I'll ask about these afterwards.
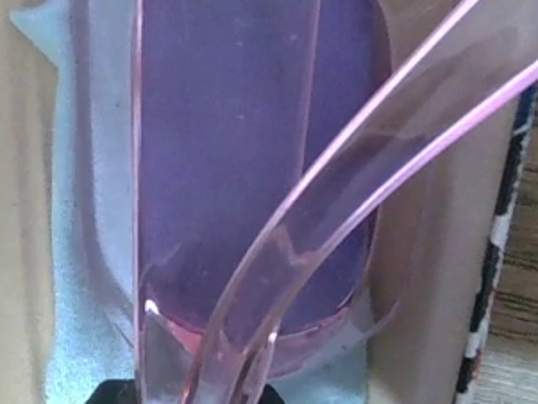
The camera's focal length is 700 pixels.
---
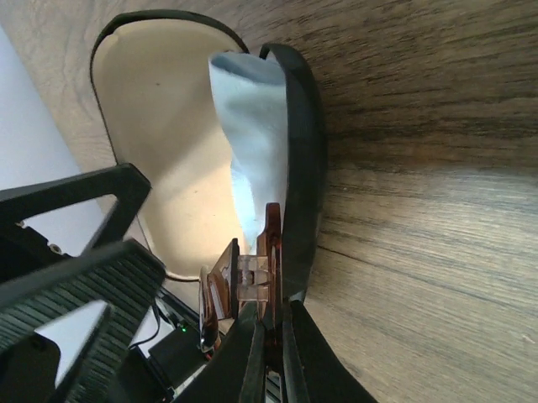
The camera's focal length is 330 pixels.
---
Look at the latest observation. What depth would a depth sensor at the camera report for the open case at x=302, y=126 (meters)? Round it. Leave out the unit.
0.10
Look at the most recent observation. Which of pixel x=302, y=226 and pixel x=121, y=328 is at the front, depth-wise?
pixel x=121, y=328
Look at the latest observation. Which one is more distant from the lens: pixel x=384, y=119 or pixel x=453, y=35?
pixel x=384, y=119
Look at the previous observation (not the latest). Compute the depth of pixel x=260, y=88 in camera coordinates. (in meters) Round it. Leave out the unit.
0.09
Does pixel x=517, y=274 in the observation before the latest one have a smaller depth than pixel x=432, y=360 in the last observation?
Yep
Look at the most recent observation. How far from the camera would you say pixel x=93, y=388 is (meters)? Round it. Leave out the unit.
0.09
